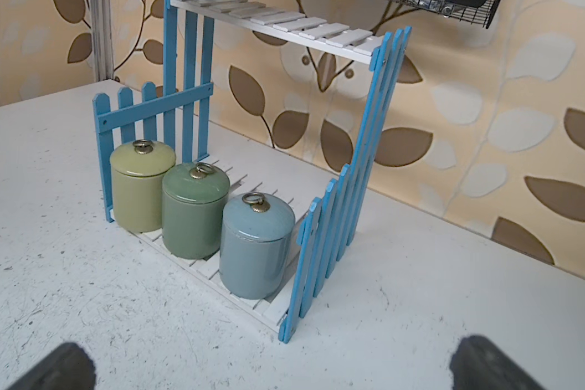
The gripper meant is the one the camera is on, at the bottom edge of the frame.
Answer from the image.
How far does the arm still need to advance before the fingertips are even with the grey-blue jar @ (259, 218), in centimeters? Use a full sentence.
Looking down the gripper's axis, the fingertips are behind the grey-blue jar @ (259, 218) by 26.1 cm.
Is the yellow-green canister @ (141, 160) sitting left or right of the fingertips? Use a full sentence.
Relative to the gripper, the yellow-green canister @ (141, 160) is on the left.
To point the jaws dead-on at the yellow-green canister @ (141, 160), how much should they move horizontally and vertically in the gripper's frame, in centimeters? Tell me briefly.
You'd move 15.6 cm left and 12.4 cm down.
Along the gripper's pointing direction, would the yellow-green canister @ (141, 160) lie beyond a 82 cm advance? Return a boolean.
False
